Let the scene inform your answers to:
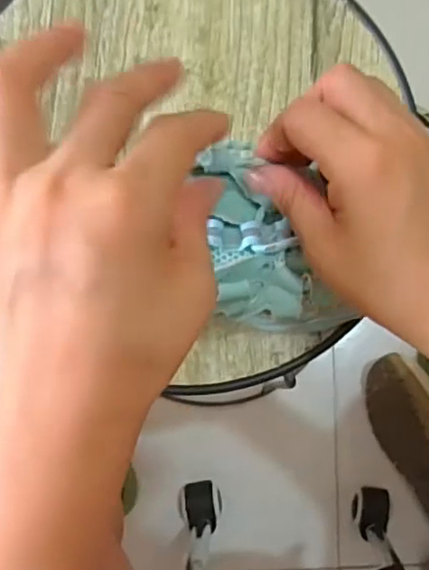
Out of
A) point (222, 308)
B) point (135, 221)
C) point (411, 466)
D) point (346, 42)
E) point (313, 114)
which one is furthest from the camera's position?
point (411, 466)

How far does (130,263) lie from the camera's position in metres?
0.202

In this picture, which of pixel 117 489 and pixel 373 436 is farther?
pixel 373 436

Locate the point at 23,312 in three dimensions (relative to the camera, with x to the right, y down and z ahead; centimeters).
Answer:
(-6.4, 1.0, 21.1)

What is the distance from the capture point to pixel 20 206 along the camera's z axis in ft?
0.677

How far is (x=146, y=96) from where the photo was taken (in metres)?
0.237

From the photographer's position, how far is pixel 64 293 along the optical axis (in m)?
0.204

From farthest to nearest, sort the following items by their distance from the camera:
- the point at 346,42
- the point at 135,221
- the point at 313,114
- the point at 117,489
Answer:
the point at 346,42 → the point at 313,114 → the point at 117,489 → the point at 135,221

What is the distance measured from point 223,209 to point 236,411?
1.706ft

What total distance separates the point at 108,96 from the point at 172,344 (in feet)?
0.301

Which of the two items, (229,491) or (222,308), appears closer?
(222,308)

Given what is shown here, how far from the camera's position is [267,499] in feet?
2.483

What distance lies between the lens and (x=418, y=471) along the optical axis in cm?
70.7

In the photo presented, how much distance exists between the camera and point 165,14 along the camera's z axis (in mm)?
387

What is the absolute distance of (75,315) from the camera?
0.203 m

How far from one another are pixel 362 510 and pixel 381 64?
526mm

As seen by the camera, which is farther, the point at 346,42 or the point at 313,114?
the point at 346,42

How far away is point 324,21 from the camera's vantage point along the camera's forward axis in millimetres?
382

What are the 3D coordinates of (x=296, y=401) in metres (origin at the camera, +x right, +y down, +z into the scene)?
(0.109, 0.155, 0.766)

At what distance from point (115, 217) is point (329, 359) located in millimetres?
596

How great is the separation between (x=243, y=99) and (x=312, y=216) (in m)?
0.139

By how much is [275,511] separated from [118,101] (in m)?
0.649

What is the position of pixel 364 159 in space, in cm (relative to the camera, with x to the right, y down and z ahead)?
(6.1, -5.1, 23.9)
